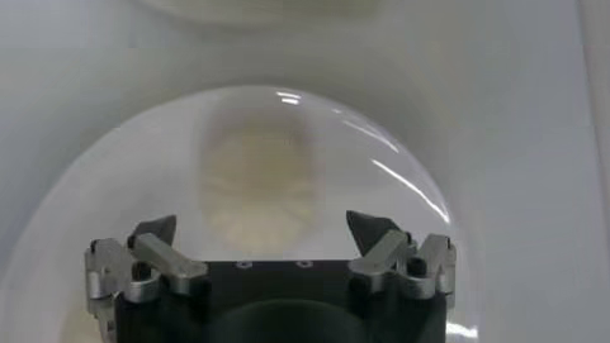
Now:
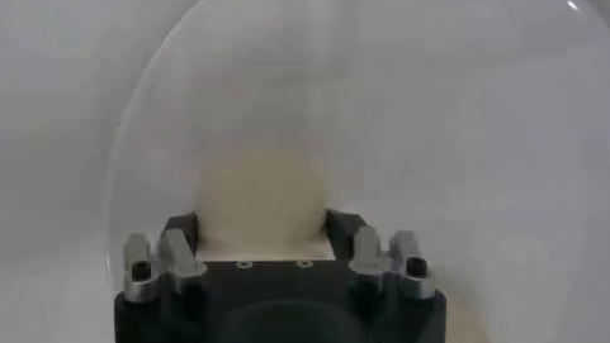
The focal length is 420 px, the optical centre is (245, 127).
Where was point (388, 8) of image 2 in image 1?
[247, 149]
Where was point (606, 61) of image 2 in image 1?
[420, 190]
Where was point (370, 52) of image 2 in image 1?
[234, 184]
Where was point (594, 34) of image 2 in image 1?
[409, 169]
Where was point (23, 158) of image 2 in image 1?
out of view
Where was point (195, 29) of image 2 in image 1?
[80, 173]
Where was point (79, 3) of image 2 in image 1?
out of view
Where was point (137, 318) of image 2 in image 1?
on the gripper
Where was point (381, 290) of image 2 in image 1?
on the gripper
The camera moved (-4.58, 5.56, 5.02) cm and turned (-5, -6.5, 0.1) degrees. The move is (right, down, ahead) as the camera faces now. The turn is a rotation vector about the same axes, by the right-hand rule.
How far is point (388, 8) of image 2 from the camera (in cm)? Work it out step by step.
In image 1: (247, 149)
Lens distortion: small
With the camera's turn undone = (247, 149) rotated by (5, 6.5, -0.1) degrees = (295, 112)
Disparity in y = 112 − 8 = 104 px
Pixels from centre = 112 − 127 = -15 px
Depth = (focal length × move down − pixels from centre × move ahead) ÷ disparity = (420 × 5.56 − (-15) × 5.02) ÷ 104 = (2335.2 − (-75.3)) ÷ 104 = 2410.5 ÷ 104 = 23.2 cm
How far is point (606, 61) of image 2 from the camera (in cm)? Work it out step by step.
In image 1: (420, 190)
Lens distortion: small
With the camera's turn undone = (420, 190) rotated by (5, 6.5, -0.1) degrees = (477, 155)
Disparity in x = 477 − 606 = -129 px
Pixels from centre = 477 − 245 = 232 px
Depth = (focal length × move right − pixels from centre × move ahead) ÷ disparity = (420 × (-4.58) − 232 × 5.02) ÷ (-129) = (-1923.6 − 1164.64) ÷ (-129) = -3088.24 ÷ (-129) = 23.9 cm
